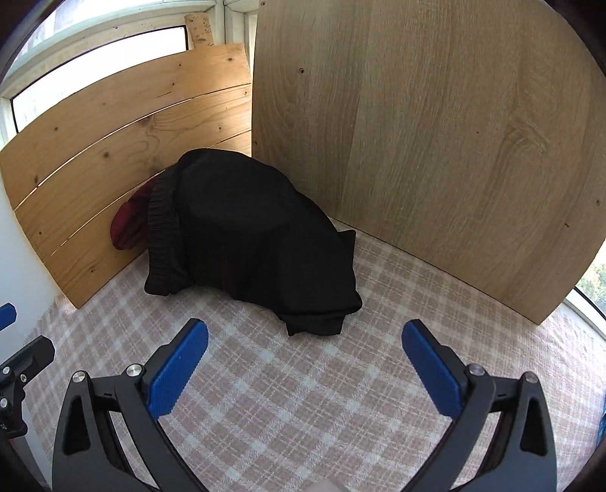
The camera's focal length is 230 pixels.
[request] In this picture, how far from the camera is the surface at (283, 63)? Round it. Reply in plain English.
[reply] The surface at (283, 63) lies at roughly 9 inches from the camera.
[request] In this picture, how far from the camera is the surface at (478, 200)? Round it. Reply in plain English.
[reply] The surface at (478, 200) lies at roughly 8 inches from the camera.
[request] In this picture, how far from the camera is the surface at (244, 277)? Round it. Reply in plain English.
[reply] The surface at (244, 277) lies at roughly 9 inches from the camera.
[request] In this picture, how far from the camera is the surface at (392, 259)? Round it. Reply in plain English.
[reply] The surface at (392, 259) lies at roughly 11 inches from the camera.
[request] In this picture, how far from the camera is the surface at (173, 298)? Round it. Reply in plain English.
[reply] The surface at (173, 298) lies at roughly 9 inches from the camera.
